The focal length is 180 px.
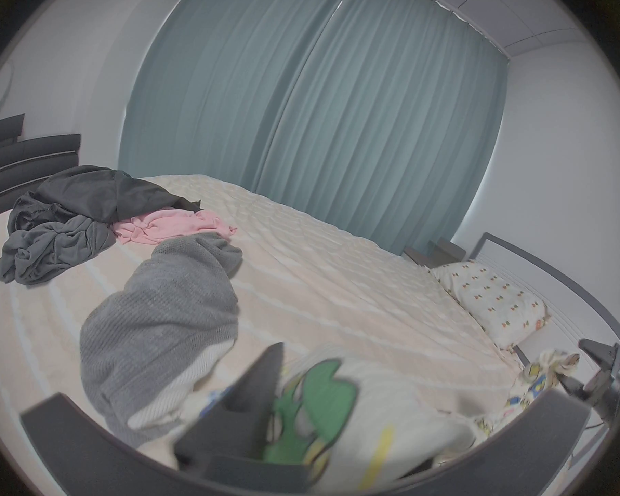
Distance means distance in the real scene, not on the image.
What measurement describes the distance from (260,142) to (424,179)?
126.4 cm

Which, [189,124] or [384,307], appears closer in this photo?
[384,307]

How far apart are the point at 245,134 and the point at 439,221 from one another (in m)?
1.719

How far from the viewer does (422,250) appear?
1.457 meters

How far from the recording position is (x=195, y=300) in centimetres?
15.2

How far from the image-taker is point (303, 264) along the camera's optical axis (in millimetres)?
453

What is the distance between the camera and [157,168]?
1253 millimetres

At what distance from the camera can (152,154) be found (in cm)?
118.7

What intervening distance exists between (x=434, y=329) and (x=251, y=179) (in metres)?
1.357

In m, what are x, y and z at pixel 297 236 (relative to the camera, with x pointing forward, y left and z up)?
(0.627, 0.044, 0.040)

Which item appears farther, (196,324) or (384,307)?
(384,307)

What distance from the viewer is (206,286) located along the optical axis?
18.1 centimetres

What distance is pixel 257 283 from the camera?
321 mm

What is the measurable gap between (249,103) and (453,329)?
1.710 metres

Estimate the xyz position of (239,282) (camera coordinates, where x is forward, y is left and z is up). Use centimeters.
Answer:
(30.1, 12.6, -6.3)

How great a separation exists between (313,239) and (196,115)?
146.7 cm

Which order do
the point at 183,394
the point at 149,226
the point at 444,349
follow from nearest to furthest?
1. the point at 183,394
2. the point at 149,226
3. the point at 444,349

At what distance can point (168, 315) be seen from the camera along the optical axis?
4.58 inches

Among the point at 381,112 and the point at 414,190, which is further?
the point at 414,190

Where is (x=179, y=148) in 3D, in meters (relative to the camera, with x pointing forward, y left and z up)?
(1.187, 1.129, 0.875)

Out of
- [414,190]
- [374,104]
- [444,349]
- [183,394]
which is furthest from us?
[414,190]

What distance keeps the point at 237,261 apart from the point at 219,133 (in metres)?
1.353

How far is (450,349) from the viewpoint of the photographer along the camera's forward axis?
34.1 cm
